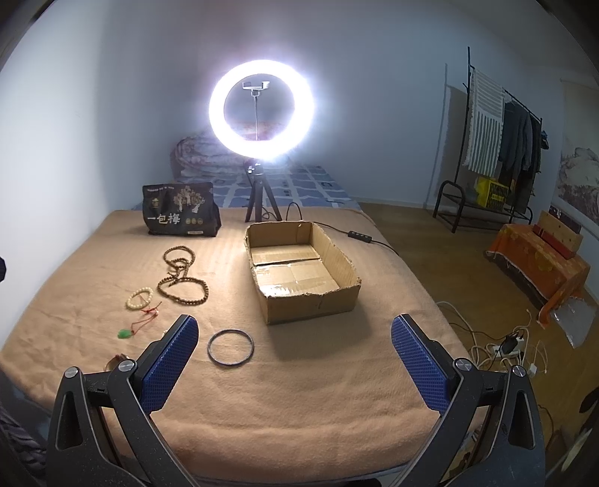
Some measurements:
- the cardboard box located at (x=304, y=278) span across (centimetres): 19.5
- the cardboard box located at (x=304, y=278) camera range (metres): 0.470
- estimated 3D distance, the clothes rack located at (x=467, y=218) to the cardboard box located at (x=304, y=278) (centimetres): 224.7
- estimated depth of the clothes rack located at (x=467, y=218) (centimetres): 185.4
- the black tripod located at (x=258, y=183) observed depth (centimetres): 59.3
